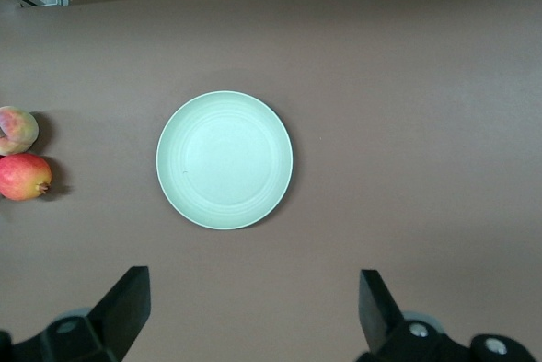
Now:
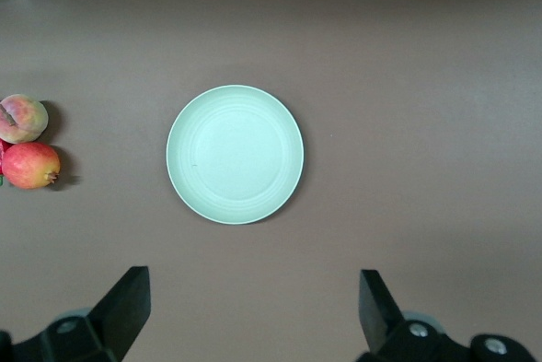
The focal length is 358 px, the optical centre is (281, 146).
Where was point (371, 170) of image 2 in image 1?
[361, 172]
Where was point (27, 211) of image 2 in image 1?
[19, 222]
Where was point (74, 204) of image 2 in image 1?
[66, 213]
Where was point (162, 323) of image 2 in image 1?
[157, 331]
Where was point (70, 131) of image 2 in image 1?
[60, 141]
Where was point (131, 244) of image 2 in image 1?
[124, 252]
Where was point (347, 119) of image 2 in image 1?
[335, 121]
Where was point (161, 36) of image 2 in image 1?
[149, 44]
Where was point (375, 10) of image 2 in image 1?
[360, 12]
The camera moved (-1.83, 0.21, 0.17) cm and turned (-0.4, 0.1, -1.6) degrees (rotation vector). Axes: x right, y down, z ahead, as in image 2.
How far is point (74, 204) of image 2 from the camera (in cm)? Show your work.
Match in image 1: (66, 213)
Lens distortion: small
With the camera's turn undone = (66, 213) rotated by (0.4, -0.1, 1.6) degrees = (64, 204)
Shift in x = 64 - 74 = -10 px
Pixels from centre = 64 - 281 = -217 px
Depth = (focal length × move right - pixels from centre × move ahead) / shift = (358 × (-1.83) - (-217) × 0.17) / (-10) = (-655.14 - (-36.89)) / (-10) = -618.25 / (-10) = 61.8 cm
